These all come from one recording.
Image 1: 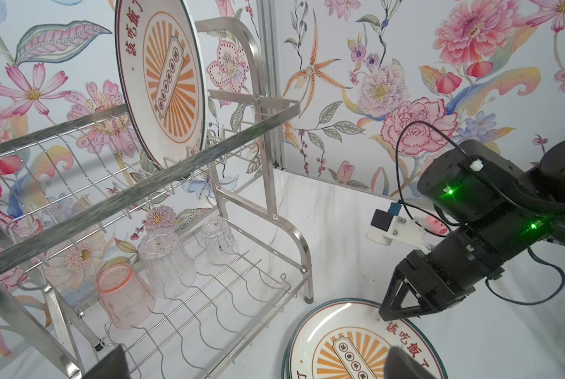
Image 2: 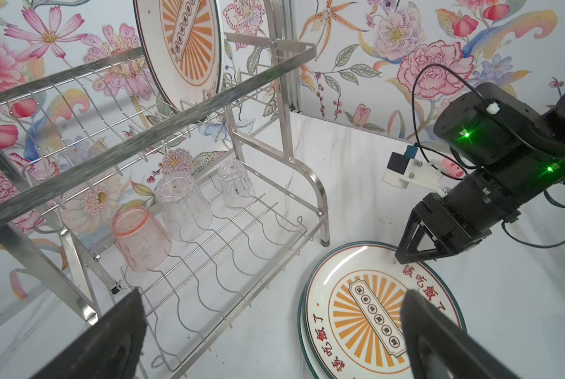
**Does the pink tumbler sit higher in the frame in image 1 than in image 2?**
no

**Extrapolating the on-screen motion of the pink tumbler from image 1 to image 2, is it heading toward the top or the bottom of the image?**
the top

